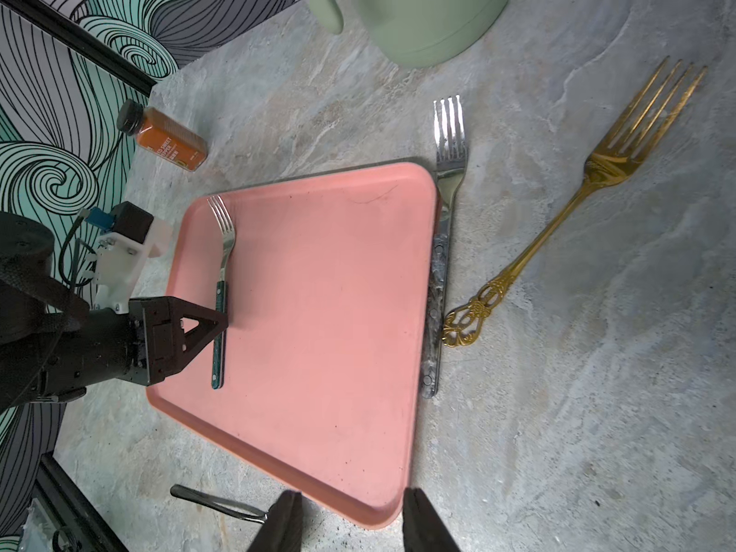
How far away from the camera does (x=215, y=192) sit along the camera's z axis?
1.342 feet

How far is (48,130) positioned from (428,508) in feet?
2.66

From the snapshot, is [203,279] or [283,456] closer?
[283,456]

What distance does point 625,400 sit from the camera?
0.19 metres

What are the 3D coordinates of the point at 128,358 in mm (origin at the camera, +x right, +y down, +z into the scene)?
(-202, 64, 245)

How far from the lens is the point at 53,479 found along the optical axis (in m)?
0.49

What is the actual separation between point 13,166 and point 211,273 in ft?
1.59

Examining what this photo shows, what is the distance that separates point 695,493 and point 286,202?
34.2 cm

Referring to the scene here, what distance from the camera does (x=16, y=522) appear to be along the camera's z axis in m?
0.53

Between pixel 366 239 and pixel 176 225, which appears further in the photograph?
pixel 176 225

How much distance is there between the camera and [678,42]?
19.2 centimetres

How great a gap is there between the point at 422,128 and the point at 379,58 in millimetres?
96

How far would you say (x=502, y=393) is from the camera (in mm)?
217

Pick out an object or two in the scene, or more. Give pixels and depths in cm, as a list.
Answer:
- grey marbled handle [441,240]: 24.0 cm
- salmon-pink rectangular plastic tray [328,334]: 27.9 cm
- ornate gold fork [567,205]: 21.1 cm

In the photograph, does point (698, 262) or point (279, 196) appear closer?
point (698, 262)

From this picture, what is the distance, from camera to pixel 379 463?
0.820ft

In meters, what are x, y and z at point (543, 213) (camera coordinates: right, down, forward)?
(0.116, -0.039, 0.216)

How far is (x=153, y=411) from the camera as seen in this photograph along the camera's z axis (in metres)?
0.40
